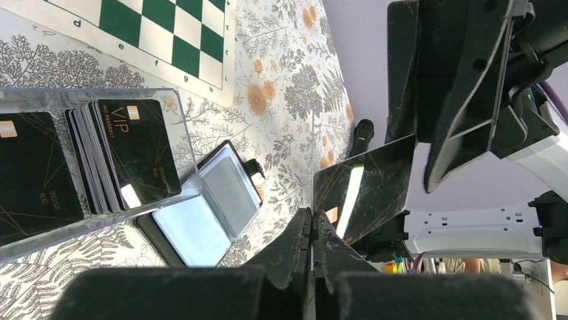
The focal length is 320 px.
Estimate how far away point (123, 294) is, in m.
0.032
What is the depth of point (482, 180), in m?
0.793
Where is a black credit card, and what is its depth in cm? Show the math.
Position in the image: (132, 118)
Edges: (125, 100), (150, 202)
Size in pixels = √((150 - 125)² + (202 - 100)²) = 105 px
Real size ≈ 8.4 cm
Distance = focal length × real size / size in pixels = 320 × 8.4 / 105 = 25.6 cm
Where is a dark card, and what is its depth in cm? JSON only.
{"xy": [40, 205], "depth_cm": 22.5}
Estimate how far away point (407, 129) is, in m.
0.208
